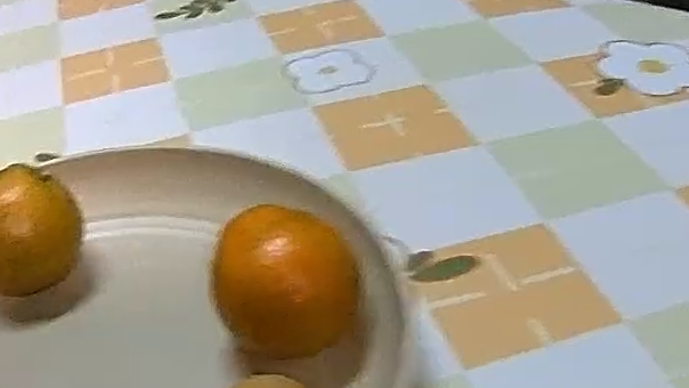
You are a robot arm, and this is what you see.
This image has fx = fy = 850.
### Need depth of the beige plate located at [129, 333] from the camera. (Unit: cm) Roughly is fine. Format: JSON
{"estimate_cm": 27}

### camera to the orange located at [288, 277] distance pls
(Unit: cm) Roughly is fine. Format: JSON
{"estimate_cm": 23}

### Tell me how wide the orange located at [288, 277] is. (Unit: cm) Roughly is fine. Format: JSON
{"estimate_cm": 4}

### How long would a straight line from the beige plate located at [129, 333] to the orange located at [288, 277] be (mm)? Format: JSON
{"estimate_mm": 68}

